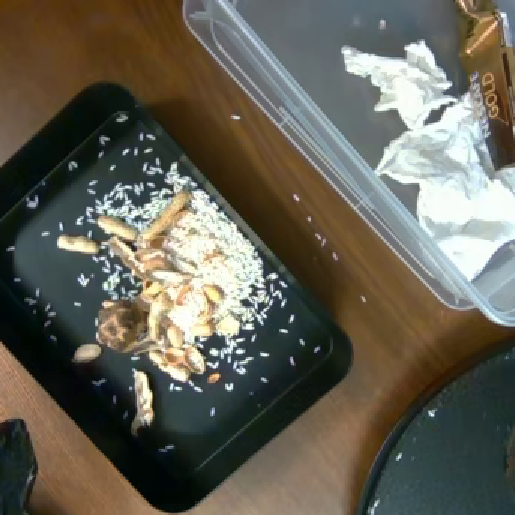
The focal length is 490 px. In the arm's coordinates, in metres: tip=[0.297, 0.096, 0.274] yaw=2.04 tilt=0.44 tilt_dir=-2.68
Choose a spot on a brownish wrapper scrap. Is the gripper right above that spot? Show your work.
Brownish wrapper scrap: pixel (488, 59)
Spot straight below the gripper: (272, 308)
Offset right in the picture ≈ 0.148 m
Offset up in the picture ≈ 0.177 m
Picture right, in the arm's axes = (cos(yaw), sin(yaw)) = (cos(2.04), sin(2.04)) = (-0.452, 0.892)
Picture up, in the arm's axes = (-sin(yaw), cos(yaw)) = (-0.892, -0.452)
Move = offset right × picture right + offset up × picture up = 0.148 × (-0.452, 0.892) + 0.177 × (-0.892, -0.452) = (-0.225, 0.052) m
New position = tip + move = (0.297, 0.096) + (-0.225, 0.052) = (0.072, 0.148) m
Length of the move = √((-0.225)² + 0.052²) = 0.231 m
Lined up (within 0.02 m)? 0.231 ≥ 0.02, so no
